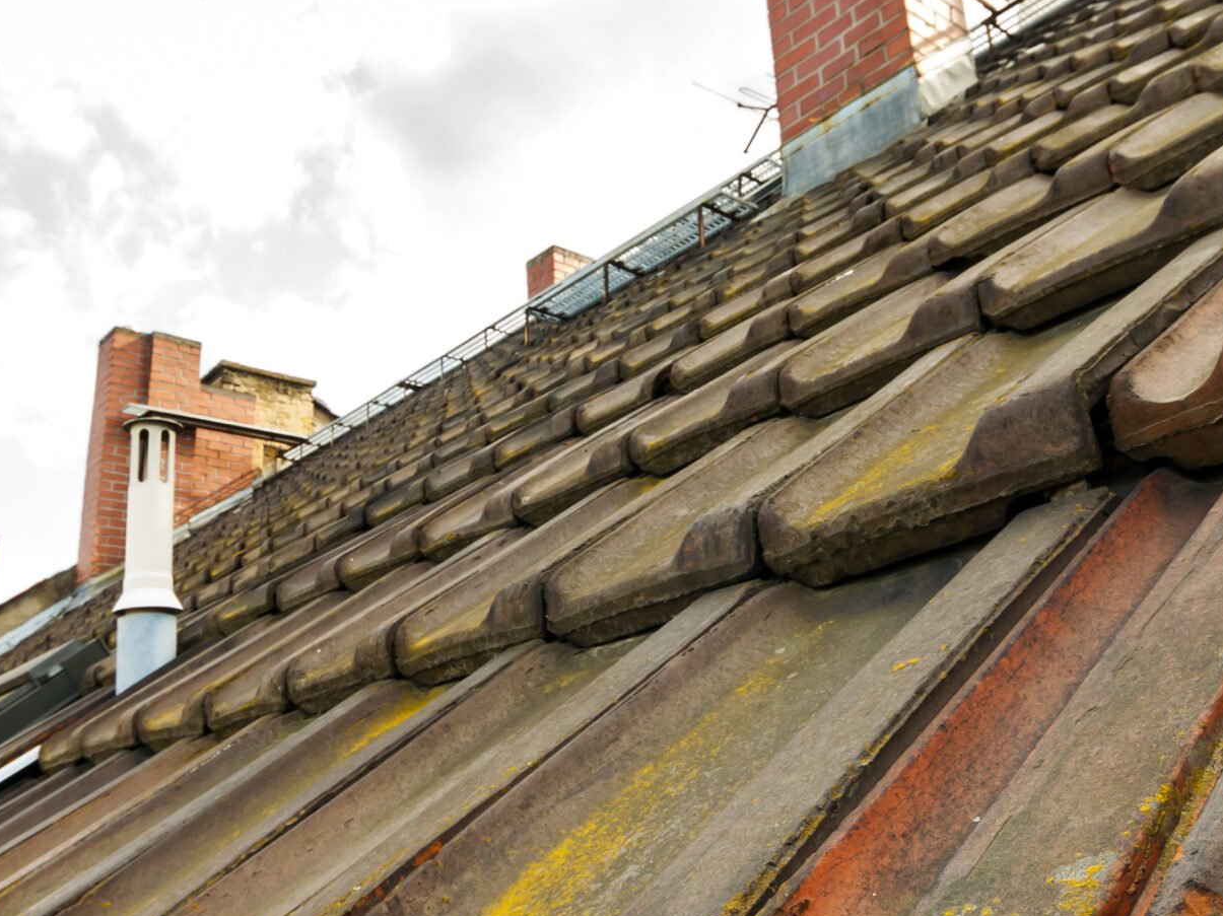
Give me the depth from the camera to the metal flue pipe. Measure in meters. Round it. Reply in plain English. Roughly 3.6 m from the viewpoint.
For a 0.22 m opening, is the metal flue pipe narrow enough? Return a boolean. True
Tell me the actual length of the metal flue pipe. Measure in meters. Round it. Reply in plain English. Maybe 0.7 m.
